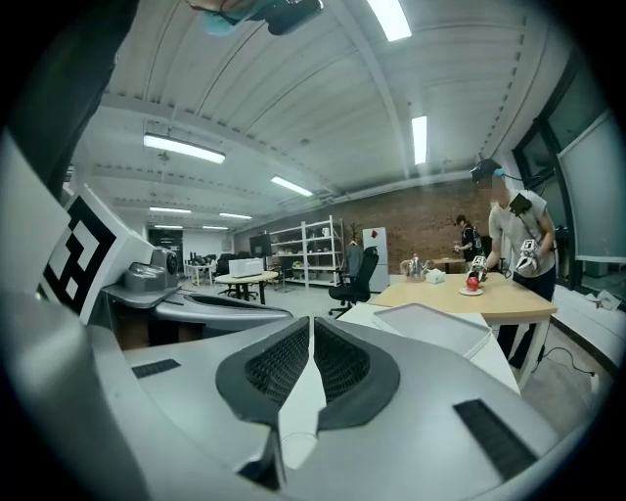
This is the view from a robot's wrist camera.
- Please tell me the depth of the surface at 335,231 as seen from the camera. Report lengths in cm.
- Close to 397cm.
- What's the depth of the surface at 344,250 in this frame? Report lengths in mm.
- Approximately 4155mm.
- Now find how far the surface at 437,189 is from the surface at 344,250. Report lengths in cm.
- The distance is about 284cm.
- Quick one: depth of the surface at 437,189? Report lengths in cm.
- It's about 274cm away.
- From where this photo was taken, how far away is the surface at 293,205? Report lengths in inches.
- Looks like 184in.
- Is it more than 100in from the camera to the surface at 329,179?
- yes
